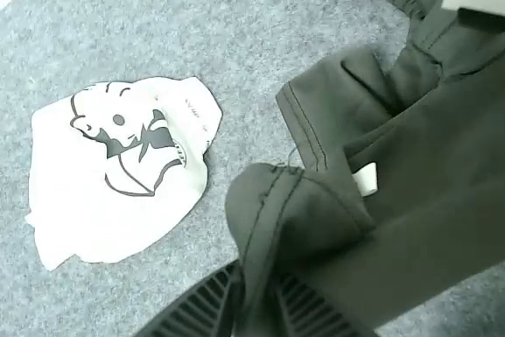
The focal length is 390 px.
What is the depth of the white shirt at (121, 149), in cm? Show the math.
True size ≈ 14.4 cm
Endpoints: (115, 81), (132, 255)
Apparent size = sqrt((132 - 115)^2 + (255 - 81)^2) = 175 px
Distance from the camera = focal length * true size / apparent size = 390 * 14.4 / 175 = 32.1 cm
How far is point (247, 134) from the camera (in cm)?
30.8
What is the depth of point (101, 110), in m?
0.327
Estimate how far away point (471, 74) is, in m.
0.223
